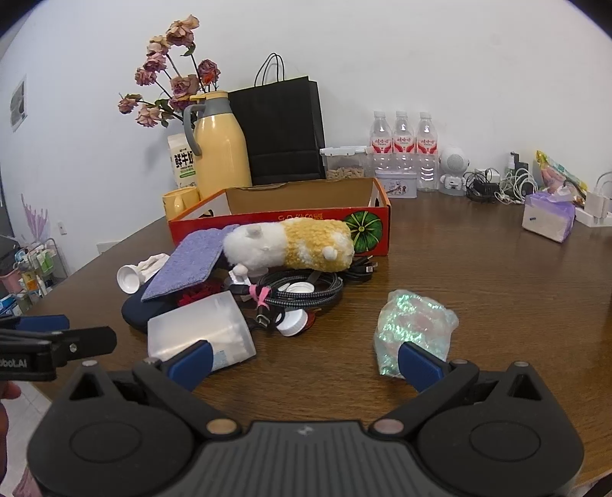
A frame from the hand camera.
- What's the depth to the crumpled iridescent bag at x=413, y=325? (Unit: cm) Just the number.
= 18.0
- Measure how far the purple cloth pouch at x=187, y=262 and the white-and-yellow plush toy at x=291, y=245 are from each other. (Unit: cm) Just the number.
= 12.4
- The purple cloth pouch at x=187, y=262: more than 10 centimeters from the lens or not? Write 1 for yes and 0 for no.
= 1
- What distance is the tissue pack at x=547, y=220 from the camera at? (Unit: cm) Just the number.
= 37.8
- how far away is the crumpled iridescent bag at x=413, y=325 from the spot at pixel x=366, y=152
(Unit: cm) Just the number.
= 56.3
